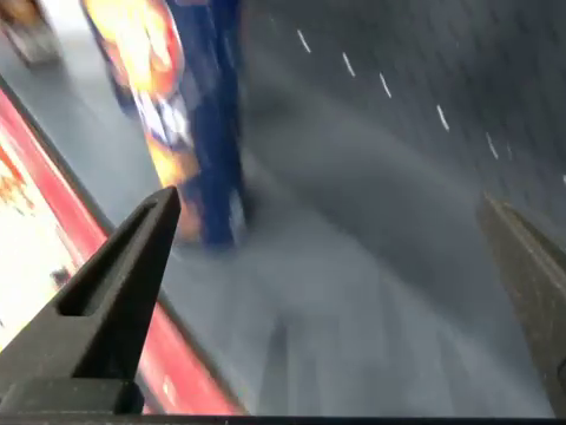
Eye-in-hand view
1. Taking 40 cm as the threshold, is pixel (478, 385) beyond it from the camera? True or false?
false
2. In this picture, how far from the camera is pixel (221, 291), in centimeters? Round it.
28 cm
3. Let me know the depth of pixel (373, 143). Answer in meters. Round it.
0.40 m
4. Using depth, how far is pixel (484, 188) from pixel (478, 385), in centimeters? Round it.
20 cm
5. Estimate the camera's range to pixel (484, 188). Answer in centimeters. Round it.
36 cm
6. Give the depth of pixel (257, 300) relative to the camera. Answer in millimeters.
272 mm
